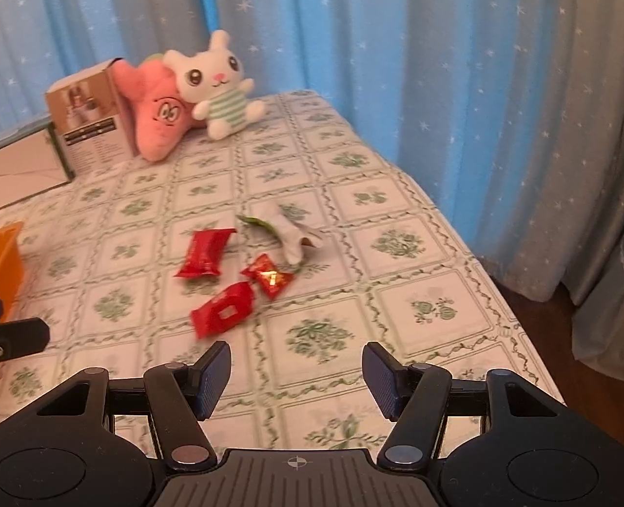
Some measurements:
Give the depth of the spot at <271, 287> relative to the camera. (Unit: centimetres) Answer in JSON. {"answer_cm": 32.8}
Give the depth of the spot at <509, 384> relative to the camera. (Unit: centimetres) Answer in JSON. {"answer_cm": 7.7}
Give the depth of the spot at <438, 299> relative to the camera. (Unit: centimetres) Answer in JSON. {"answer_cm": 31.3}
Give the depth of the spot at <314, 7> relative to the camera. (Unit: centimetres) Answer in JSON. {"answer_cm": 68.4}
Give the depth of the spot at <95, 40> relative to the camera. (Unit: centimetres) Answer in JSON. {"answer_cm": 68.3}
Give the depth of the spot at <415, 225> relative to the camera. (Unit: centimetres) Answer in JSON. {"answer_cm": 39.0}
